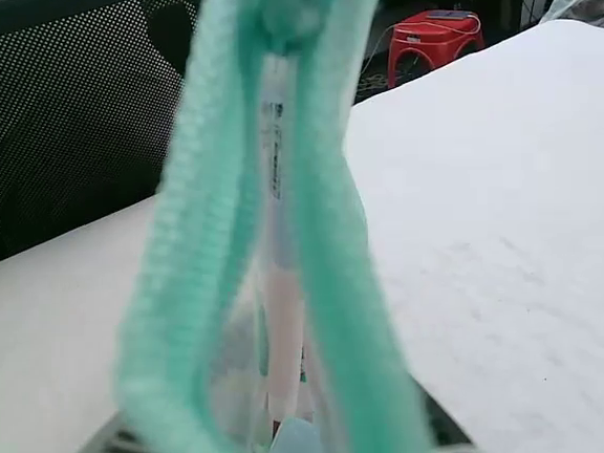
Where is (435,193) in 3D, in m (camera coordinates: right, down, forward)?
(0.085, -0.021, 0.304)

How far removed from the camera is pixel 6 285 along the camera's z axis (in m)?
0.29

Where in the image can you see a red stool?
[434, 38]

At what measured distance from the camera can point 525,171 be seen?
307mm

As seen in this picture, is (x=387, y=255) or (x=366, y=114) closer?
(x=387, y=255)

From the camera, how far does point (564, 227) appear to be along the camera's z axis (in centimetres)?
27.2

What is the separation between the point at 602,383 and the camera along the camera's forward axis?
0.21m

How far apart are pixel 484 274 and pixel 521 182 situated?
0.08 m

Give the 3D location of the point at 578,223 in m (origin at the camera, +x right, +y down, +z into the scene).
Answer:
(0.155, -0.002, 0.273)

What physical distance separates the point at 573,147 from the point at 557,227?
0.255ft

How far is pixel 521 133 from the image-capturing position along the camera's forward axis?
0.34 m

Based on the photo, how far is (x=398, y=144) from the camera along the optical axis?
34.4cm

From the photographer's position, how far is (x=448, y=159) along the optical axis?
325mm

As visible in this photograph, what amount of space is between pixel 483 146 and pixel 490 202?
0.06 meters

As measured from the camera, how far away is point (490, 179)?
1.004 ft

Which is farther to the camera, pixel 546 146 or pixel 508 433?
pixel 546 146

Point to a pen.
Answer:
(280, 288)

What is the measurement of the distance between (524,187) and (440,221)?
0.06 m

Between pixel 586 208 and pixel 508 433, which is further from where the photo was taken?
pixel 586 208
